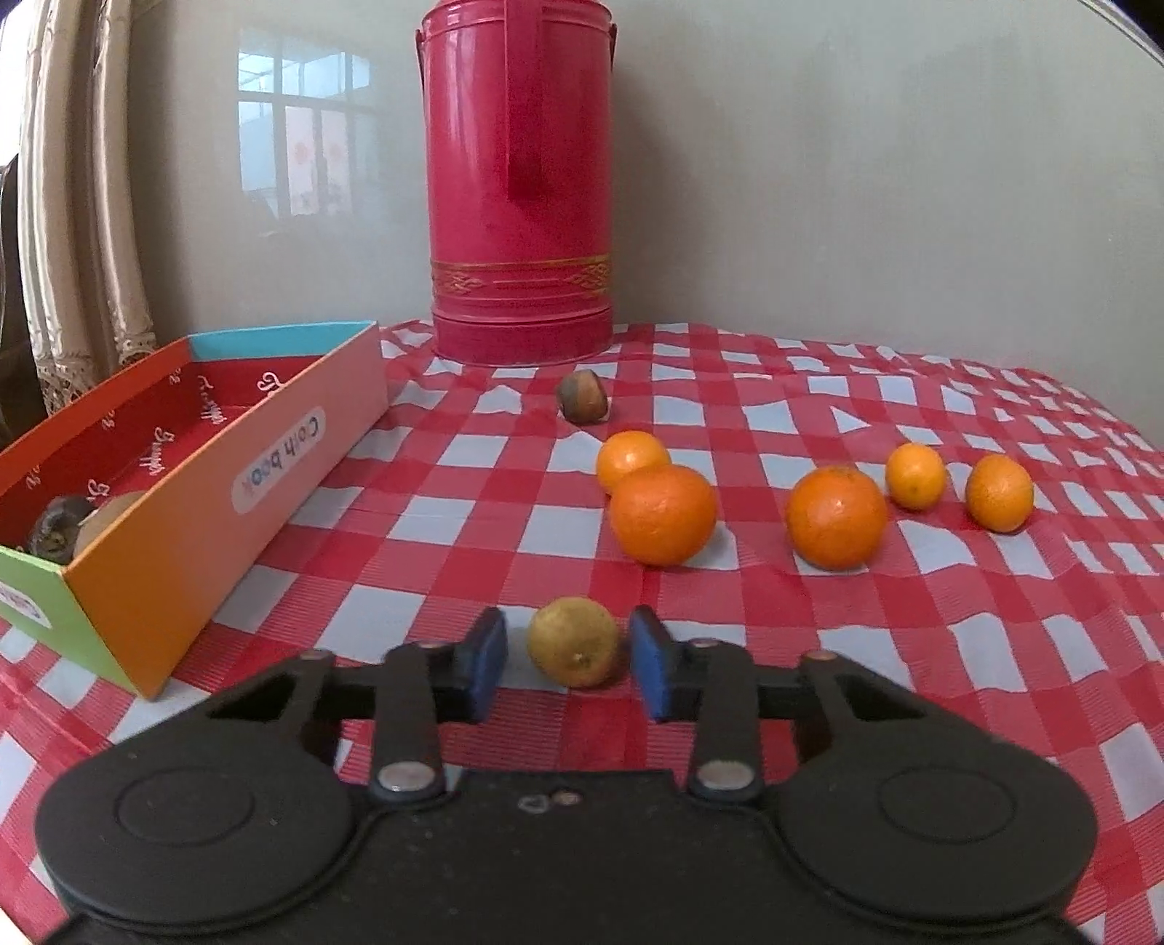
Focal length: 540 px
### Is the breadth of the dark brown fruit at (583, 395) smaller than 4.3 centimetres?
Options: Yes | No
Yes

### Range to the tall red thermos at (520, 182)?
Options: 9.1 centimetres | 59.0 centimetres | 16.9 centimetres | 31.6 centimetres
31.6 centimetres

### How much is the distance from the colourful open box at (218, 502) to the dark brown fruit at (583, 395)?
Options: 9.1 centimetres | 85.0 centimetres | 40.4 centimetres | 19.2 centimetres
19.2 centimetres

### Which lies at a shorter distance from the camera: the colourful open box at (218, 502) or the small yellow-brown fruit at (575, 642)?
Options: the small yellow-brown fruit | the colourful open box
the small yellow-brown fruit

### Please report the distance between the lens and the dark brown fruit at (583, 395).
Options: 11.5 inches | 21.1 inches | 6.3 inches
11.5 inches

